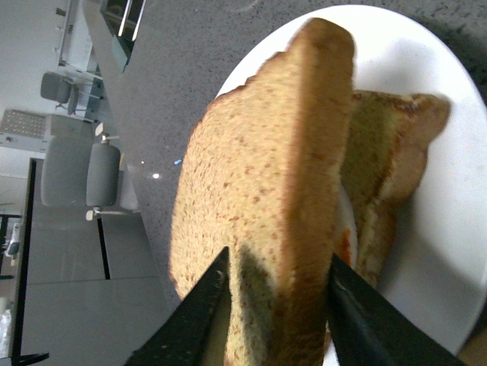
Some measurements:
### What planar nudge makes the fingers point straight at the plate seen at (x=450, y=197)?
A: left: 62 millimeters and up: 16 millimeters
B: right: 62 millimeters and up: 16 millimeters
B

### Along the tool's pointing axis, how far past the tip is the plate seen at (x=450, y=197)? Answer in mm.
11 millimeters

